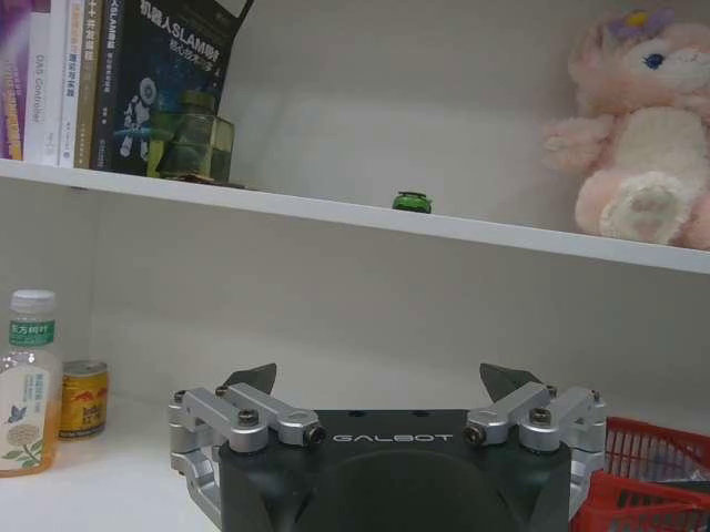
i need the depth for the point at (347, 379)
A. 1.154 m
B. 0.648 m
B.

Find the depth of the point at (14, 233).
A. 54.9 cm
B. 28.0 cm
A.

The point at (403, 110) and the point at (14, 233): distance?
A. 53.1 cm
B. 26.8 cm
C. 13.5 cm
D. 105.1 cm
A.

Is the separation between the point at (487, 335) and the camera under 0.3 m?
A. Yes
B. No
B.

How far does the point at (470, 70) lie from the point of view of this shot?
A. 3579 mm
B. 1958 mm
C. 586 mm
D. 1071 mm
C.

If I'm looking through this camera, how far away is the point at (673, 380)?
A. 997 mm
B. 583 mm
B.

